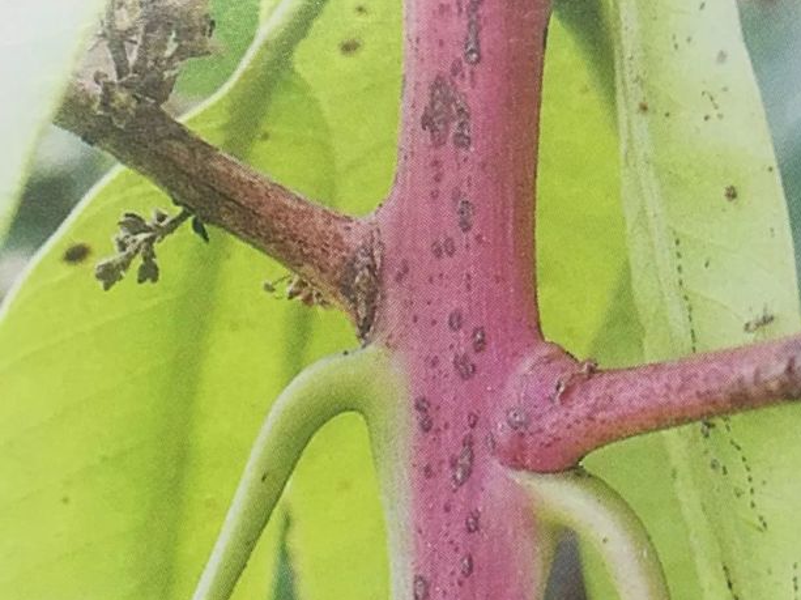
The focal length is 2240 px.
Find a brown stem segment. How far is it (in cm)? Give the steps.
Pixel: (237, 198)
Edge pixels: (67, 96), (375, 284)
Size in pixels = sqrt((375 - 67)**2 + (284 - 96)**2) = 361 px
Real size ~ 3.3 cm
Depth = focal length * real size / size in pixels = 2240 * 3.3 / 361 = 20.5 cm
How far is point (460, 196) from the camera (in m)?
0.206
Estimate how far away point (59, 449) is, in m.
0.212
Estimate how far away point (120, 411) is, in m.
0.214
